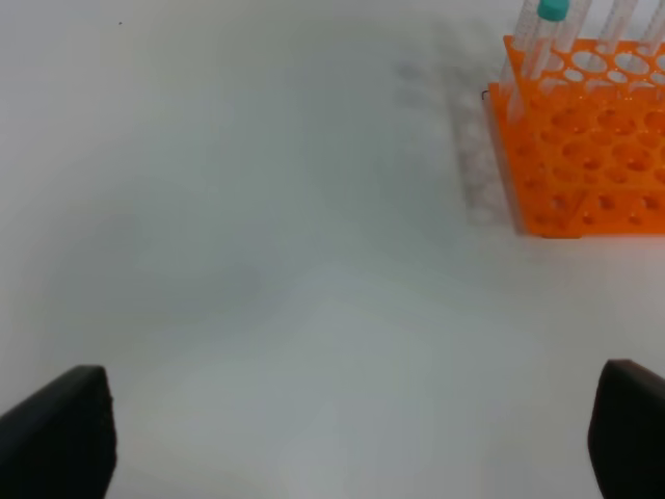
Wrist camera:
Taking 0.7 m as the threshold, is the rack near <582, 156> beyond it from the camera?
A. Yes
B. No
B. No
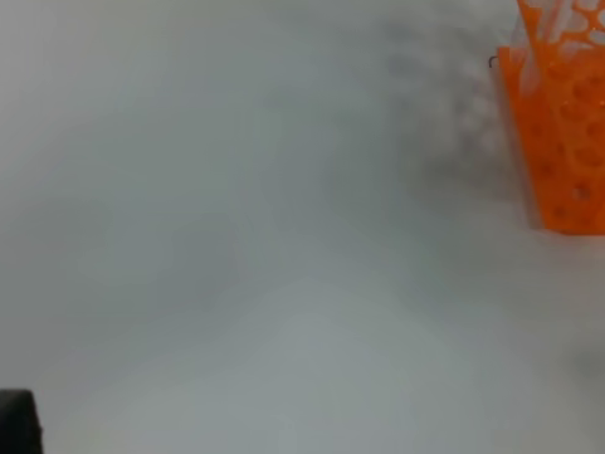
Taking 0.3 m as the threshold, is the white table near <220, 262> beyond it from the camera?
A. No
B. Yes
B. Yes
